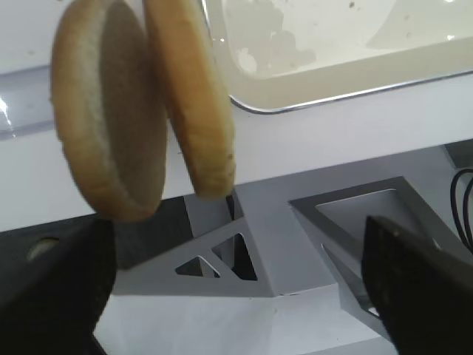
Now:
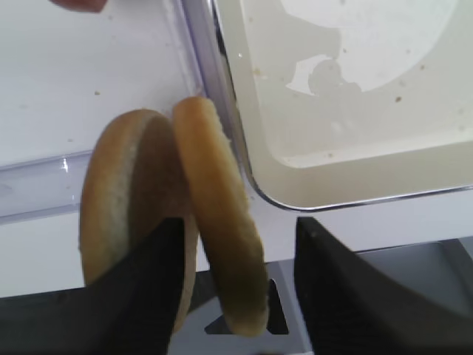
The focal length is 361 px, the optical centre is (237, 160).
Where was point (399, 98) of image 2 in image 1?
[352, 4]
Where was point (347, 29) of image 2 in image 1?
out of view
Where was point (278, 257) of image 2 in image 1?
[245, 178]
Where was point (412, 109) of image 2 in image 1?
[365, 16]
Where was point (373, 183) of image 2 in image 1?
[332, 87]
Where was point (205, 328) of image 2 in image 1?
[176, 269]
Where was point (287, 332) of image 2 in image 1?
[255, 278]
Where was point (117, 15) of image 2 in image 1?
out of view
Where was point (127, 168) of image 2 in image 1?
[97, 28]
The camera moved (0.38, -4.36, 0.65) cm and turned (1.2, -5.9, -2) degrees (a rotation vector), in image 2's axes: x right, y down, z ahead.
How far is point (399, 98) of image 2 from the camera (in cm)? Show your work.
Same point in image 1: (352, 4)
Lens distortion: small
Corrected for the turn = (352, 4) rotated by (-1.2, 5.9, 2) degrees = (399, 12)
Parallax in y = 12 - 98 = -86 px
Pixels from centre = 12 - 160 = -148 px
Depth = (focal length · move down - pixels from centre · move ahead) / parallax = (361 · (-4.36) - (-148) · 0.65) / (-86) = (-1573.96 - (-96.2)) / (-86) = -1477.76 / (-86) = 17.2 cm
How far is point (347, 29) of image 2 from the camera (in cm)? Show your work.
Same point in image 1: out of view, so can't triangulate
Depth by eye ≈ 15.7 cm
